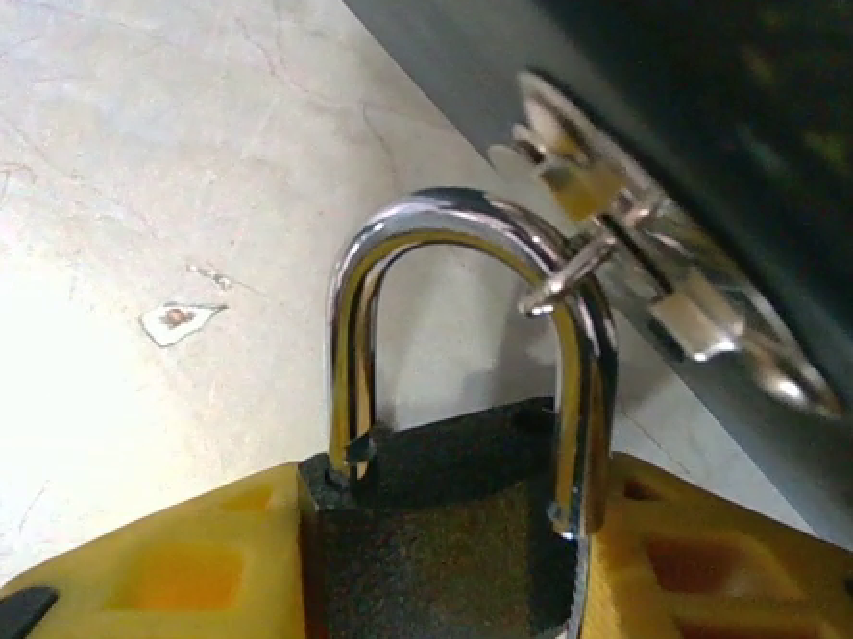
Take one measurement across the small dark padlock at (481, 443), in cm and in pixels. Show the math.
Real size ≈ 3.1 cm
Endpoints: (331, 428), (608, 456)
Apparent size = sqrt((608 - 331)^2 + (456 - 428)^2) = 278 px
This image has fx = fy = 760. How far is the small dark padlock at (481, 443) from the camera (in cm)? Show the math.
Depth = focal length * real size / apparent size = 760 * 3.1 / 278 = 8.5 cm
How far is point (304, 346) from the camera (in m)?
0.104
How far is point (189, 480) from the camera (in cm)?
10.3
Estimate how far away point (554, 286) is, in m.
0.070
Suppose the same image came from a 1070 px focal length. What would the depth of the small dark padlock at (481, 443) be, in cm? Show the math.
Depth = focal length * real size / apparent size = 1070 * 3.1 / 278 = 11.9 cm
